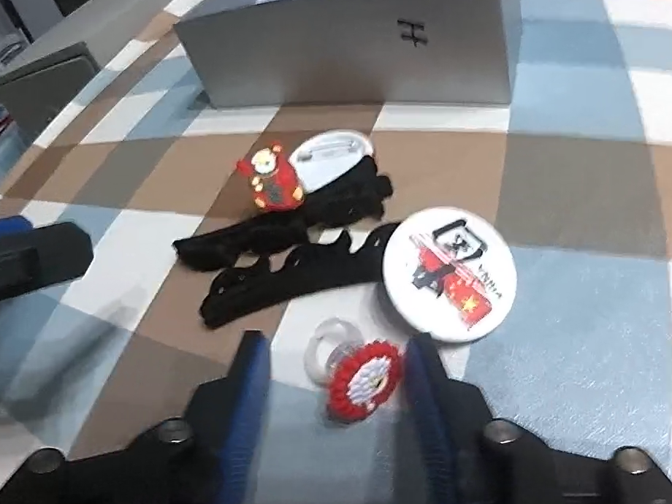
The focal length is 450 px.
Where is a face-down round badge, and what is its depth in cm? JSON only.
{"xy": [331, 157], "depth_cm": 20.0}
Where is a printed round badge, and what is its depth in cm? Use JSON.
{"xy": [450, 274], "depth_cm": 13.0}
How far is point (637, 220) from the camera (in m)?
0.135
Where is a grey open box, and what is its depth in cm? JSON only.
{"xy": [364, 50], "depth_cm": 20.3}
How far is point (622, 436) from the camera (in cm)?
9.3
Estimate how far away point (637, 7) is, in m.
0.235
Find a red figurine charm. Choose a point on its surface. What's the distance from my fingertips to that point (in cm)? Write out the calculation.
Where the fingertips would meet: pixel (343, 351), depth ≈ 12.9 cm
Red figurine charm: pixel (271, 179), depth ≈ 16.5 cm
Forward = object depth - fingertip depth = 16.5 - 12.9 = 3.6 cm
Right of the fingertips ≈ -2.6 cm
Down from the fingertips ≈ -5.4 cm
Straight-line distance = √(forward² + right² + down²) = √(3.6² + (-2.6)² + (-5.4)²) = 7.0 cm
